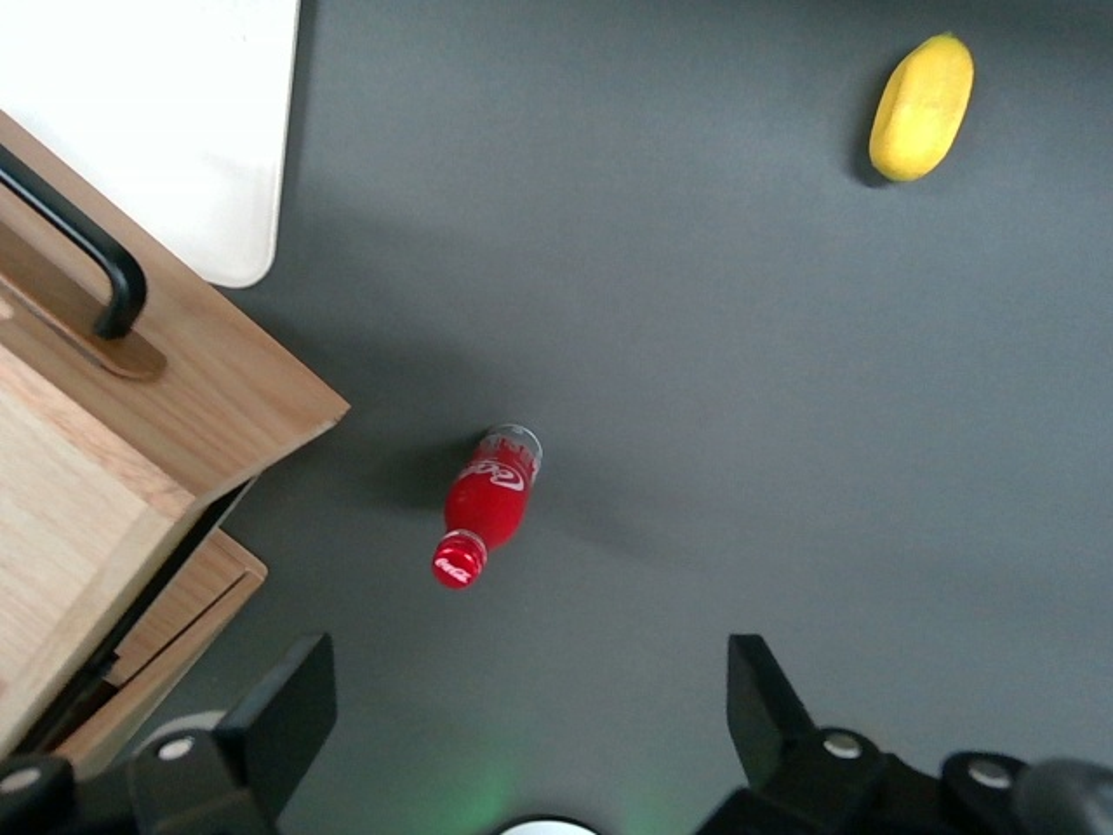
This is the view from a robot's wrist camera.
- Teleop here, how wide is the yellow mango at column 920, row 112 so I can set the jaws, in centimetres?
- 5.3 cm
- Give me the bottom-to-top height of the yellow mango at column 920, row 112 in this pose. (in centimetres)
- 4.5 cm
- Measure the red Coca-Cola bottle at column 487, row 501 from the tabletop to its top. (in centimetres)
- 18.7 cm
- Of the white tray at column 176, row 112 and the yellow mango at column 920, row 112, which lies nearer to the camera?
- The yellow mango
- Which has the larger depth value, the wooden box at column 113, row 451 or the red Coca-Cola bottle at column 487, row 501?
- The red Coca-Cola bottle
